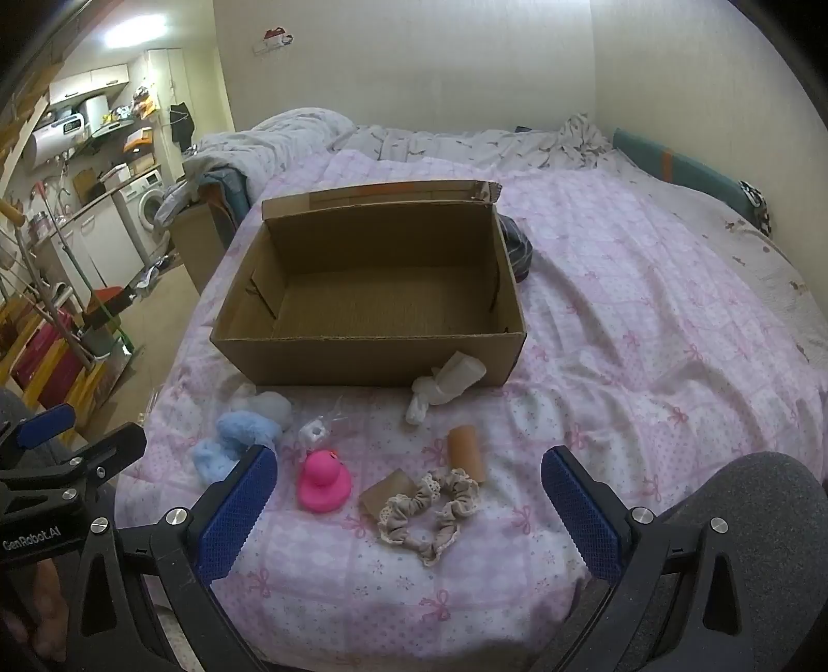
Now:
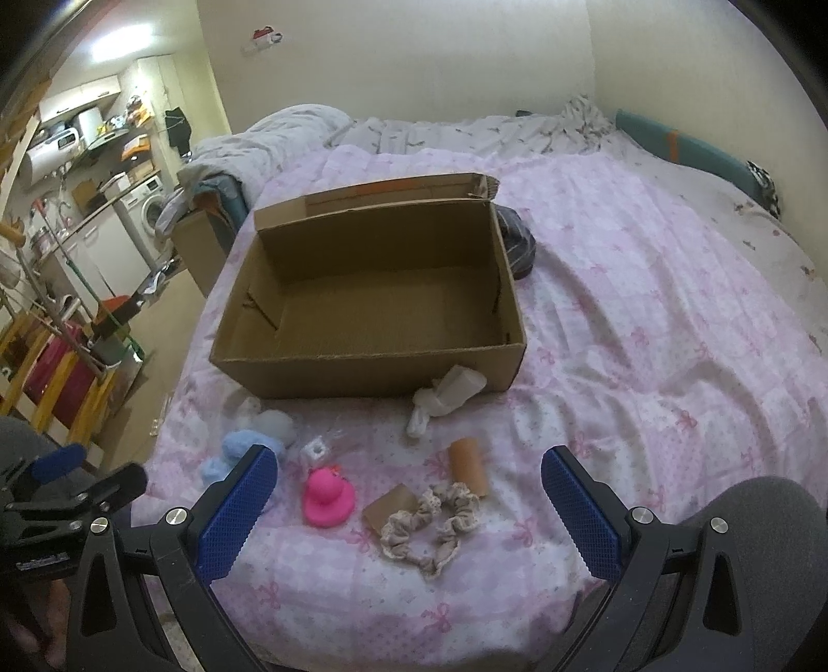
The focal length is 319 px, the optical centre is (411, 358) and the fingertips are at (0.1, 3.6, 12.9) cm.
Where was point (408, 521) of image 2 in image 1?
[407, 505]
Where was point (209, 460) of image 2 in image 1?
[201, 442]
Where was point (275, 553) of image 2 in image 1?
[266, 539]
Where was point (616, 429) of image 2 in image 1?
[610, 422]
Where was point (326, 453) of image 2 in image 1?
[325, 435]
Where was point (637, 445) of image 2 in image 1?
[631, 437]
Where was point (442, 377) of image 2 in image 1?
[442, 365]
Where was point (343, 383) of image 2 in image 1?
[343, 369]
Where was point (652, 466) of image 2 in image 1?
[646, 456]
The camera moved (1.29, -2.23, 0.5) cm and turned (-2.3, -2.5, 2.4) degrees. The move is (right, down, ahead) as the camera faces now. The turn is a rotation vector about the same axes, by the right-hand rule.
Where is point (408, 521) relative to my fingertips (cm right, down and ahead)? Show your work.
Same point in image 1: (407, 505)
Lens distortion: too large to triangulate
Estimated depth ≈ 21.6 cm
Right of the camera ≈ -0.2 cm
Down from the camera ≈ 12.2 cm
From the fingertips = (right, down, depth) − fingertips = (-0.2, 12.2, 21.6) − (0.1, 3.6, 12.9) = (-0.3, 8.6, 8.7) cm
Between the fingers? no
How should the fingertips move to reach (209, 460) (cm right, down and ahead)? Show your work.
Same point in image 1: (201, 442)
Lens distortion: too large to triangulate
Estimated depth ≈ 25.0 cm
Right of the camera ≈ -19.4 cm
Down from the camera ≈ 9.8 cm
From the fingertips = (right, down, depth) − fingertips = (-19.4, 9.8, 25.0) − (0.1, 3.6, 12.9) = (-19.5, 6.2, 12.1) cm
Between the fingers? no
